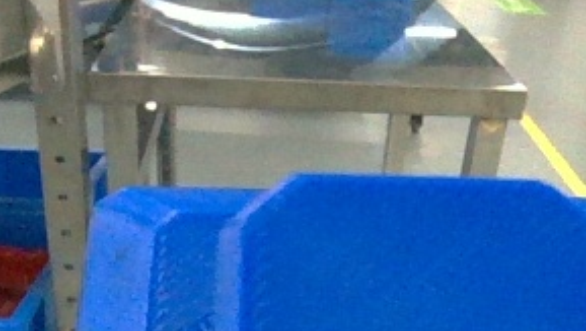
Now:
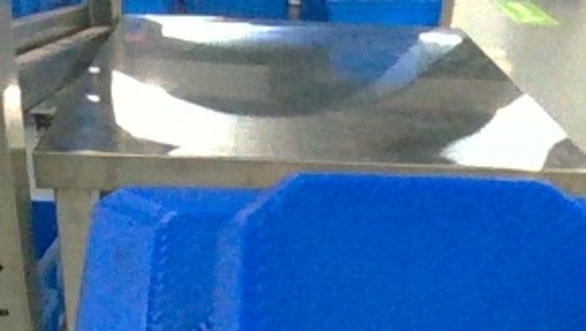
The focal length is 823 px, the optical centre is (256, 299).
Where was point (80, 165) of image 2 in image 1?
[123, 83]
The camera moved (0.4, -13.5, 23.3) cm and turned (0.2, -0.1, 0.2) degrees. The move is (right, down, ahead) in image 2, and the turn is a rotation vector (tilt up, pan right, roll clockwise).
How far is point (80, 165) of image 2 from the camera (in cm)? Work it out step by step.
Match in image 1: (123, 83)
Lens distortion: small
Without the rotation = (123, 83) rotated by (-0.2, 0.1, -0.2) degrees = (124, 87)
Parallax in y = 87 − 165 = -78 px
Pixels from centre = 87 − 299 = -212 px
Depth = (focal length × move down − pixels from centre × move ahead) ÷ parallax = (823 × (-13.5) − (-212) × 23.3) ÷ (-78) = (-11110.5 − (-4939.6)) ÷ (-78) = -6170.9 ÷ (-78) = 79.1 cm
